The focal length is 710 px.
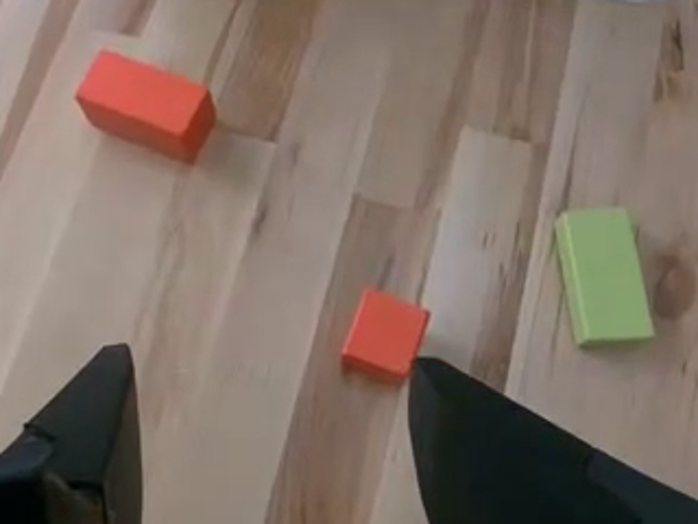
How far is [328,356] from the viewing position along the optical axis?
0.326 metres

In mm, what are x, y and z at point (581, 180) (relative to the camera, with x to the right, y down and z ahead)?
(111, -40, 360)

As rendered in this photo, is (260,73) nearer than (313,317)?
No

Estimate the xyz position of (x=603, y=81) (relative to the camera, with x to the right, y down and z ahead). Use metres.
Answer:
(0.128, -0.092, 0.378)

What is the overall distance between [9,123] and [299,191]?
0.161m

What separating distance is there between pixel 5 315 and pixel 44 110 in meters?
0.114

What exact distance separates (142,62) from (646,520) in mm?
363

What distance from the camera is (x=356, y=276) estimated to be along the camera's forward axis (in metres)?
0.339

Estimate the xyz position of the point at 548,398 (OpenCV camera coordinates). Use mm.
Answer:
(87, 60, 324)

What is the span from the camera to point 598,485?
0.236ft

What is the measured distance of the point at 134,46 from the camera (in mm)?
377

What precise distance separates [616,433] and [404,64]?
20.7 cm

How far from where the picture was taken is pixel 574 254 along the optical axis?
0.332 metres

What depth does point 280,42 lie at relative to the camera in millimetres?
381

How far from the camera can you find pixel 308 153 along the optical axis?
359 millimetres

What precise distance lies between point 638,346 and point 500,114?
130 millimetres

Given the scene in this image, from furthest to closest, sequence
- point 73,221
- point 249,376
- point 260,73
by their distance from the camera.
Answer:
point 260,73 → point 73,221 → point 249,376

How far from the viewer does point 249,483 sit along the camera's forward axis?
0.306 metres

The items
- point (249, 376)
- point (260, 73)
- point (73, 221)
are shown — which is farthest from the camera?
point (260, 73)

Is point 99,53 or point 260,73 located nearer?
point 99,53

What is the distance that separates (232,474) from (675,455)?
0.625 feet

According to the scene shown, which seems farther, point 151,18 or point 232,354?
point 151,18

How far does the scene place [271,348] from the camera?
32.6 cm
